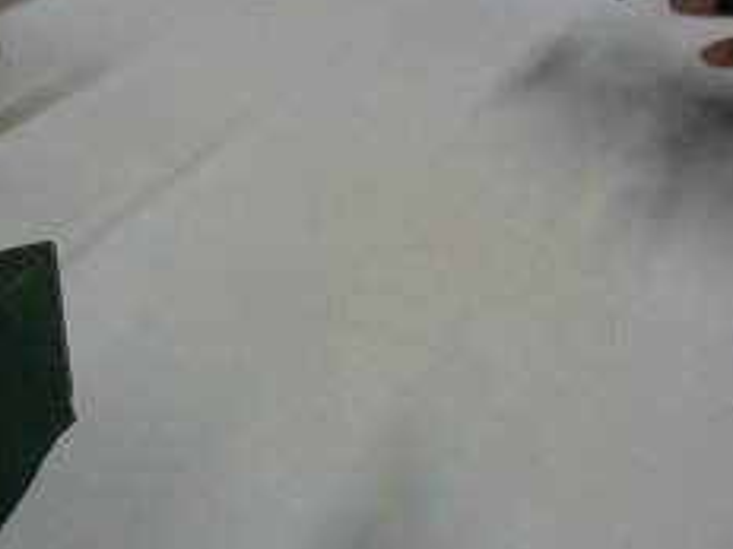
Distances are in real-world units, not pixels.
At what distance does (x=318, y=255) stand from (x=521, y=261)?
82 millimetres

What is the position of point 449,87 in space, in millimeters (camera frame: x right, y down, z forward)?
(42, -96, 350)

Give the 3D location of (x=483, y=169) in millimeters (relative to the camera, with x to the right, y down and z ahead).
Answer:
(52, -47, 310)

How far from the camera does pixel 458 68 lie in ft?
1.20

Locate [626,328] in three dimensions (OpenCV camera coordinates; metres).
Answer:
(0.097, 0.020, 0.262)

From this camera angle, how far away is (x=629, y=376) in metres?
0.25

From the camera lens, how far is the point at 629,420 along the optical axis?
23.5cm

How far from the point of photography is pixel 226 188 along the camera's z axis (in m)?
0.27

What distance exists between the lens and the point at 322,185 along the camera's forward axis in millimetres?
281

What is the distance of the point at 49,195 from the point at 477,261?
163 mm

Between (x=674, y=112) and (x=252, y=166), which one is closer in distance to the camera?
(x=252, y=166)

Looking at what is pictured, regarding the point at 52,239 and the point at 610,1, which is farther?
the point at 610,1

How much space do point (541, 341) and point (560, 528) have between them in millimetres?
68

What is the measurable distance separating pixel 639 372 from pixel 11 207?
0.23 m

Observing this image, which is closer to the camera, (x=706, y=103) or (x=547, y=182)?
(x=547, y=182)

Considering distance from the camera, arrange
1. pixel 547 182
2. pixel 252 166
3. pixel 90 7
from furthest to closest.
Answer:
pixel 90 7
pixel 547 182
pixel 252 166

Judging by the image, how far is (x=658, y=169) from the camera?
0.34 meters

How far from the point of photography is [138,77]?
0.999ft

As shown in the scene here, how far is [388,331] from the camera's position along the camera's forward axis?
0.783 ft

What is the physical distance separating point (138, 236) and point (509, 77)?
0.22 meters

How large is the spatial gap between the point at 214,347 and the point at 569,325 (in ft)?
0.42

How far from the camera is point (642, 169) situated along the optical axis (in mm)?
335

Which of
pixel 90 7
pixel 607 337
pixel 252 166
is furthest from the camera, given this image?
pixel 90 7
